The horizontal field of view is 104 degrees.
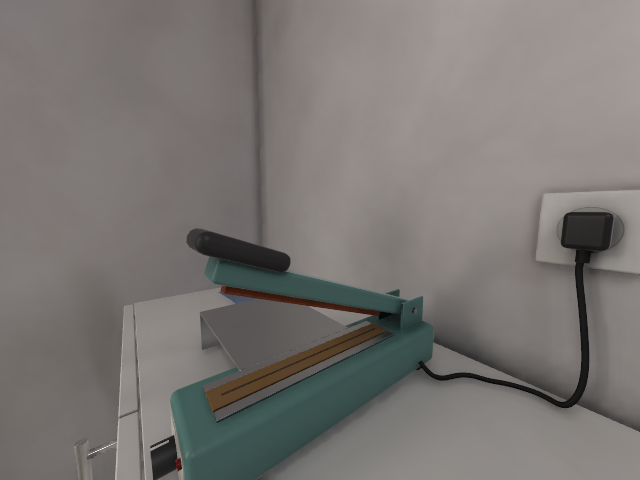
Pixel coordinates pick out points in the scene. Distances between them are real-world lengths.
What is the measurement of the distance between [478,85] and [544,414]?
1.374 ft

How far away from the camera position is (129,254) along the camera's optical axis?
72.6cm

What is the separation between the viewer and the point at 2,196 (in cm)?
57.3

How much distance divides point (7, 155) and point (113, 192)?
7.79 inches

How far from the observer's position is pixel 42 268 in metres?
0.62

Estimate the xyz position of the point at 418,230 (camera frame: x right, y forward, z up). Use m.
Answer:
(0.175, 0.441, 0.017)

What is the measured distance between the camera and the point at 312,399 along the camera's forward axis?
0.22 m

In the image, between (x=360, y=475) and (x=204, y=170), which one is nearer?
(x=360, y=475)

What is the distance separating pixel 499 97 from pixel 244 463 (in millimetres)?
491

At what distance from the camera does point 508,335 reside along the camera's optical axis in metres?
0.34

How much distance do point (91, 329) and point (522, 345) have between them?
3.220 feet

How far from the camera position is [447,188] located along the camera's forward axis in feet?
1.30

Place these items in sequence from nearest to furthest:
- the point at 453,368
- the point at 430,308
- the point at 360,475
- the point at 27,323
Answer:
the point at 360,475 → the point at 453,368 → the point at 430,308 → the point at 27,323

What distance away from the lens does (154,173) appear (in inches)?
29.27

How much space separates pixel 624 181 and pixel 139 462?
541 millimetres

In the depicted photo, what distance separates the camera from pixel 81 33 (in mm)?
624

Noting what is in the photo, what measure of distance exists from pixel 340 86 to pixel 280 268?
528mm

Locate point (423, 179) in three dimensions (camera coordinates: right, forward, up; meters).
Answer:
(0.178, 0.427, 0.104)

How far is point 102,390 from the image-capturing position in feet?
2.35

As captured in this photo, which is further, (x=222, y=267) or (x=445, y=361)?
(x=445, y=361)

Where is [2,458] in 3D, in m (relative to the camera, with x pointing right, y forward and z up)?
(-0.783, 0.612, -0.539)

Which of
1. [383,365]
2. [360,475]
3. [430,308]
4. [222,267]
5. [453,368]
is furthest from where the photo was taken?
[430,308]

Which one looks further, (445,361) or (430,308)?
(430,308)
